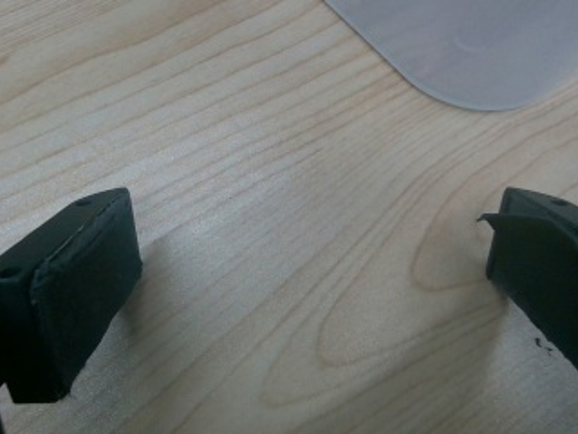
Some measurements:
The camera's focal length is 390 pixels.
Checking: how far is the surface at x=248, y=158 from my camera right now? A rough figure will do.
About 113 mm.

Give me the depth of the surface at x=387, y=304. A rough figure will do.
About 98 mm.

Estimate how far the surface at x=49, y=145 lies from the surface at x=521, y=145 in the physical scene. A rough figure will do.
About 139 mm.

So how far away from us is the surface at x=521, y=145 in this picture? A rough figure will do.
About 117 mm.

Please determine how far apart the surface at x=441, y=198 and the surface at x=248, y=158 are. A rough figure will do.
About 56 mm.

